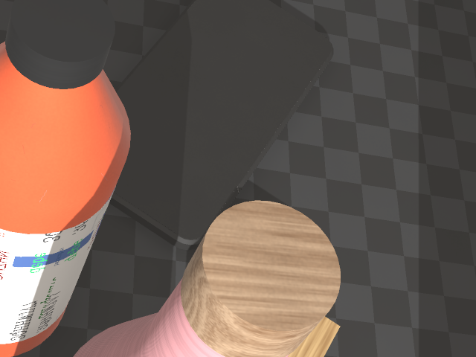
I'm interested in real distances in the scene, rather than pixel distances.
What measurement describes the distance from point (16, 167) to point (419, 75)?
0.31 m

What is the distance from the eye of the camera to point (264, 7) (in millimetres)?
575

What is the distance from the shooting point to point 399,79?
588 millimetres

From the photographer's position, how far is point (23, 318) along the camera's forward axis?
411 millimetres

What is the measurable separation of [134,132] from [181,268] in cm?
6.9

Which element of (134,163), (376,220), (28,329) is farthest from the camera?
(376,220)

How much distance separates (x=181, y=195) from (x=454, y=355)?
146 millimetres

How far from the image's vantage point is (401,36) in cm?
60.6

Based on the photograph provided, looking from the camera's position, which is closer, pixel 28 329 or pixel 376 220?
pixel 28 329

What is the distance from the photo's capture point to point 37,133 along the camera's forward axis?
1.075 ft

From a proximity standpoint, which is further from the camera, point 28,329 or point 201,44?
point 201,44

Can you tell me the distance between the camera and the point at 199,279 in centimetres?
22.1

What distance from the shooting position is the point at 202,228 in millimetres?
491

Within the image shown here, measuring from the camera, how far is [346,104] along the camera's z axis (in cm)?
56.7

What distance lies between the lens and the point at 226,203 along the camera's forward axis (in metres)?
0.50

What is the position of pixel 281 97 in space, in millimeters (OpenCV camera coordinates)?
(22, -40, 545)

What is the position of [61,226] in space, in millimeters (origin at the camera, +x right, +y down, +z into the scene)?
(-57, 16, 356)

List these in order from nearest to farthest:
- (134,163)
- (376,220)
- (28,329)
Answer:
(28,329) → (134,163) → (376,220)

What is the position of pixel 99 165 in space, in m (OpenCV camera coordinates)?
(-0.044, -0.004, 0.345)

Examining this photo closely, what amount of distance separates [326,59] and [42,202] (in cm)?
26.1

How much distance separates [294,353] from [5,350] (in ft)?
0.38

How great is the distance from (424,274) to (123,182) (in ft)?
0.50

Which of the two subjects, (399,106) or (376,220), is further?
(399,106)
